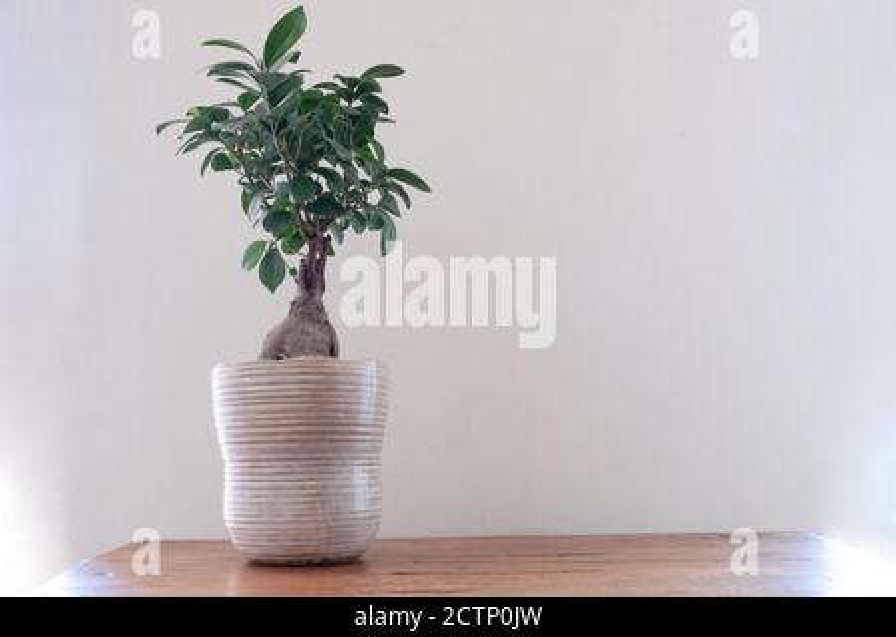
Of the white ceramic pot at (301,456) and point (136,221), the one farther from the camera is point (136,221).
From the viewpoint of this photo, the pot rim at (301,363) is 1.33m away.
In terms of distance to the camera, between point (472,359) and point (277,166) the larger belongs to point (472,359).
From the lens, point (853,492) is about 1.64m away.
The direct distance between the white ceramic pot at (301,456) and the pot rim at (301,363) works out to 0.08m.
